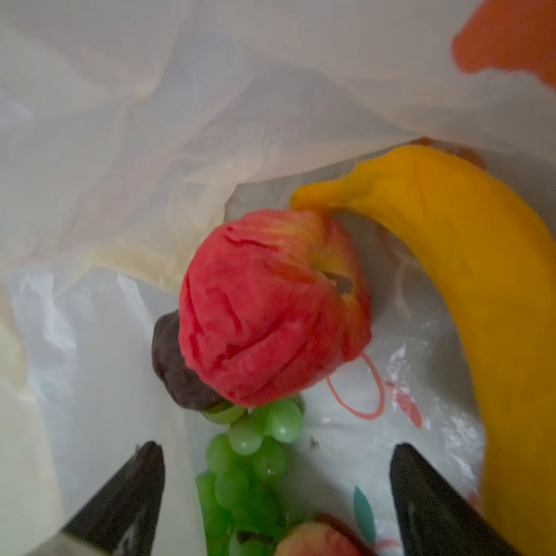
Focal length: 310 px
If every pixel's x is replaced by the image width minus x, which side of the red fruit @ <274, 296> does the yellow banana @ <487, 251> land on, right or left?
[a] left
[b] right
a

To set a sponge in the opposite half of the image from the yellow banana @ <487, 251>, should the robot put it in the right or left half?
[a] right
[b] left
b

